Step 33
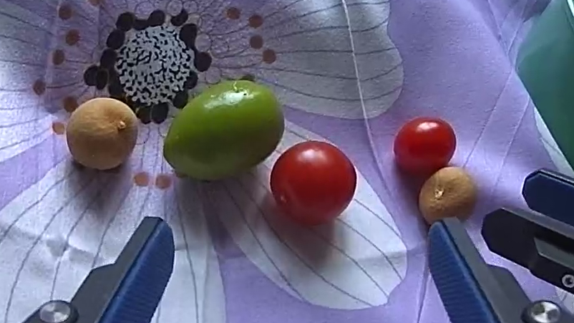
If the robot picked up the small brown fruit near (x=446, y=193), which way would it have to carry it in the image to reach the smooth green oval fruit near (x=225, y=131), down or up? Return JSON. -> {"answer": "up"}
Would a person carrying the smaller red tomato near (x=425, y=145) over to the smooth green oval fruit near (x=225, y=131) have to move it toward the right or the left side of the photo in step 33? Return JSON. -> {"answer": "left"}
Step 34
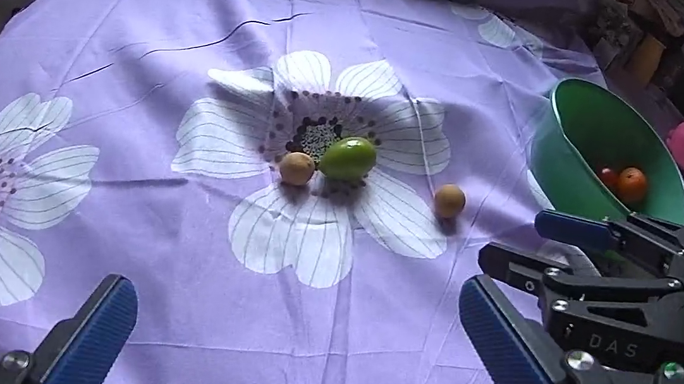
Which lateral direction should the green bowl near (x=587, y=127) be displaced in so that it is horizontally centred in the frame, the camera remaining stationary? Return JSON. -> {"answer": "left"}
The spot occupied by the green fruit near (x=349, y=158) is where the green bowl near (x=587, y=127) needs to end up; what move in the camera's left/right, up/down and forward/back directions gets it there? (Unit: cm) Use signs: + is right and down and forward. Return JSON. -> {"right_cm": -30.5, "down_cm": 4.1, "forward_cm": -7.5}
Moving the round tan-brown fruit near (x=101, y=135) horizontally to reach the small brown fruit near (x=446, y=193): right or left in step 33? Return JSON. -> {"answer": "right"}
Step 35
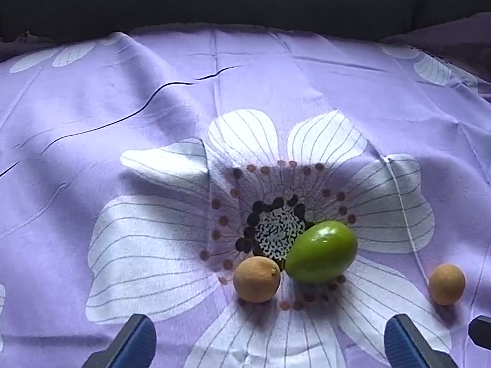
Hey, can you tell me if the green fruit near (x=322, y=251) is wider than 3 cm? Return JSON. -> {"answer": true}
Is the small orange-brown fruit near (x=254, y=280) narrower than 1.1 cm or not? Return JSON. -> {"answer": false}
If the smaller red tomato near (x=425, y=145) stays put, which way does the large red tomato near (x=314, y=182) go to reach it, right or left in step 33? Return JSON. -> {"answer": "right"}
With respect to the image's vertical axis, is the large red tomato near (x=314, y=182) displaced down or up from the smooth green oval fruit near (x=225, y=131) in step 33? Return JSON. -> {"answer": "down"}
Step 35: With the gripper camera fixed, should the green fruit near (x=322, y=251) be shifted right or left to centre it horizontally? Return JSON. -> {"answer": "left"}
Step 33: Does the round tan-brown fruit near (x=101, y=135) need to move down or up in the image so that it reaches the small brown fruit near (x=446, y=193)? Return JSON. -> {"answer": "down"}
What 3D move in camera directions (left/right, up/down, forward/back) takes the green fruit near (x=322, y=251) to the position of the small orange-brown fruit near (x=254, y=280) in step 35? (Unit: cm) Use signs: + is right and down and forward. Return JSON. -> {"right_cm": -3.8, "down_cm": 1.5, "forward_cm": -1.0}
